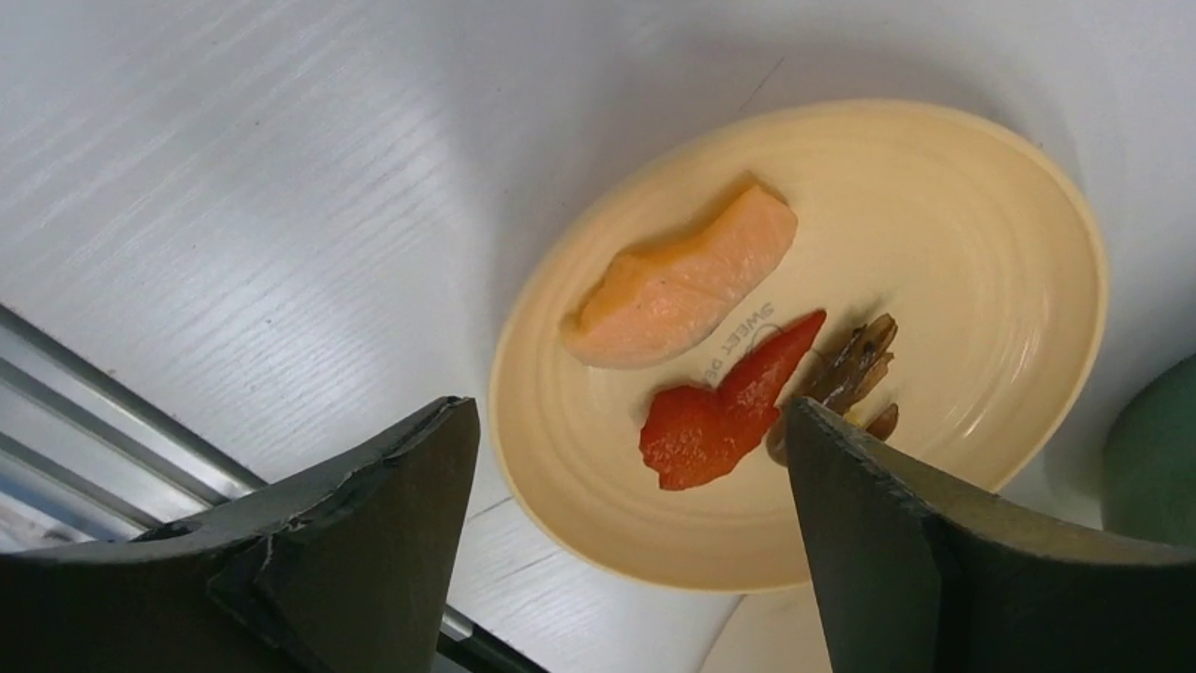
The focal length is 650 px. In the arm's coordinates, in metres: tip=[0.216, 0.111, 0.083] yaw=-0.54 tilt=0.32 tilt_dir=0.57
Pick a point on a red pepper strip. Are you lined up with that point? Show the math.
Red pepper strip: at (726, 417)
Spot straight below the gripper: (604, 282)
Error right in the image ≈ 0.042 m
Error up in the image ≈ -0.056 m
Image right, in the arm's axes = (cos(yaw), sin(yaw)) = (cos(-0.54), sin(-0.54)) = (0.858, -0.514)
Image up, in the arm's axes = (-sin(yaw), cos(yaw)) = (0.514, 0.858)
Move = error right · image right + error up · image up = 0.042 · (0.858, -0.514) + (-0.056) · (0.514, 0.858) = (0.007, -0.070) m
Goal = tip + move = (0.216, 0.111) + (0.007, -0.070) = (0.223, 0.041) m
Length of the move = √(0.007² + (-0.070)²) = 0.070 m
Lined up (within 0.02 m)? 0.070 ≥ 0.02, so no
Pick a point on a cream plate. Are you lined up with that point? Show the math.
Cream plate: at (949, 237)
Spot straight below the gripper: (604, 282)
Error right in the image ≈ 0.111 m
Error up in the image ≈ 0.009 m
Image right, in the arm's axes = (cos(yaw), sin(yaw)) = (cos(-0.54), sin(-0.54)) = (0.858, -0.514)
Image up, in the arm's axes = (-sin(yaw), cos(yaw)) = (0.514, 0.858)
Move = error right · image right + error up · image up = 0.111 · (0.858, -0.514) + 0.009 · (0.514, 0.858) = (0.100, -0.049) m
Goal = tip + move = (0.216, 0.111) + (0.100, -0.049) = (0.316, 0.062) m
Length of the move = √(0.100² + (-0.049)²) = 0.111 m
Lined up (within 0.02 m)? 0.111 ≥ 0.02, so no
